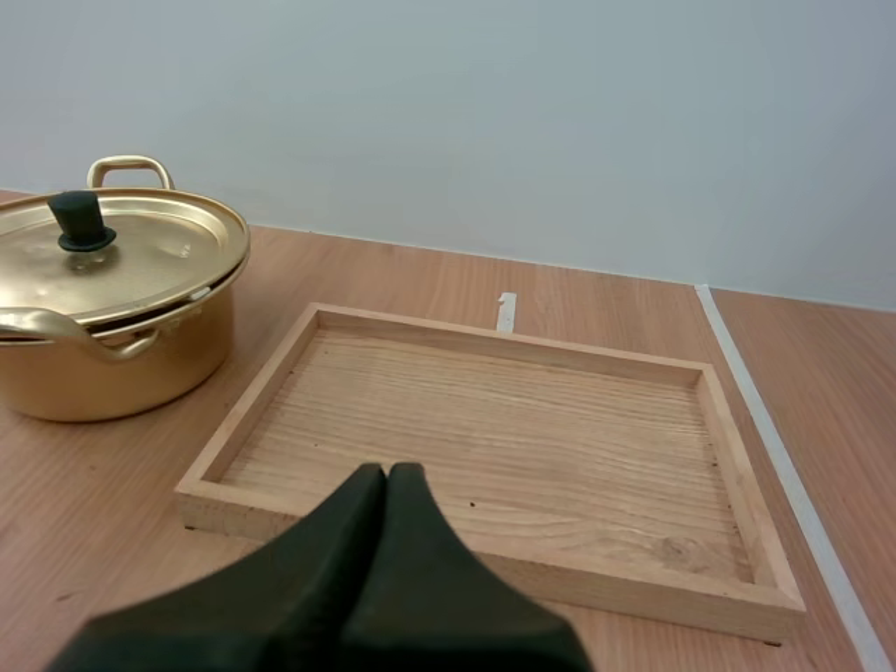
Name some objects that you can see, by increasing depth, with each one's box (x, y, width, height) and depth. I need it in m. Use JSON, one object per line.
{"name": "gold pot", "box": [0, 157, 249, 264], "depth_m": 0.258}
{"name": "wooden tray", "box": [176, 305, 629, 336], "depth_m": 0.276}
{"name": "gold pot lid", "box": [0, 157, 249, 169], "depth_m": 0.286}

